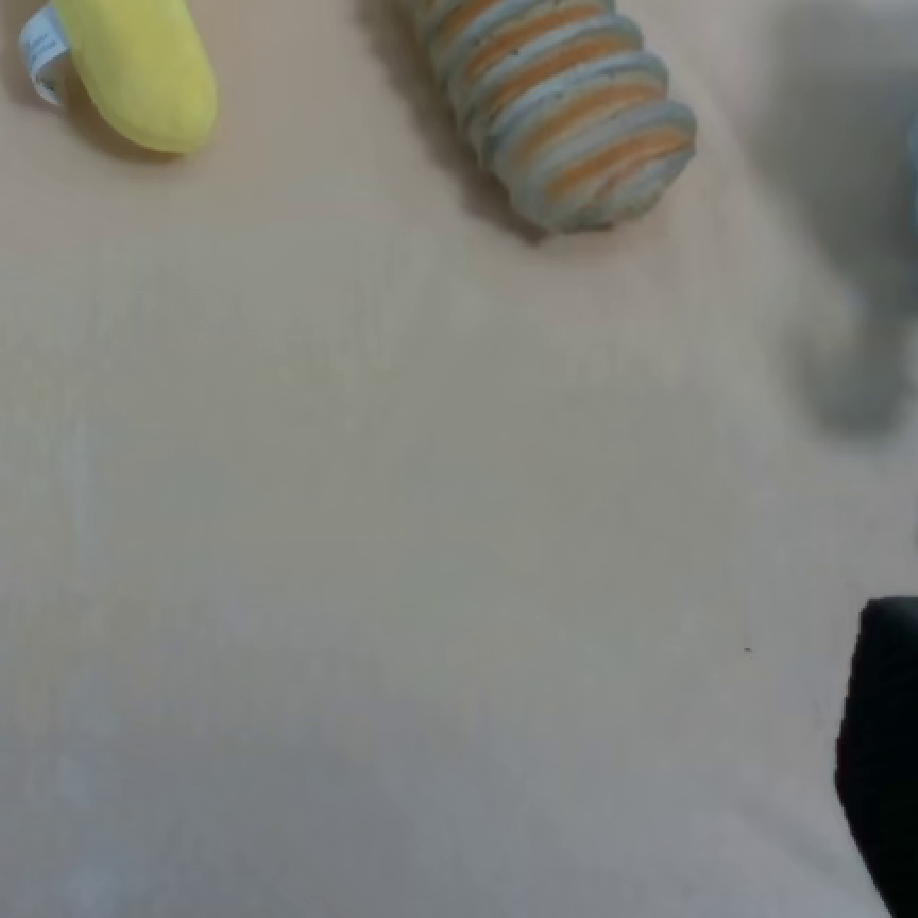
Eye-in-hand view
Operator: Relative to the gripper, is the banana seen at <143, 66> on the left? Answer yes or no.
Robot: Yes.
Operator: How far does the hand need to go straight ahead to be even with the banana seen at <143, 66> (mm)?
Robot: About 325 millimetres.
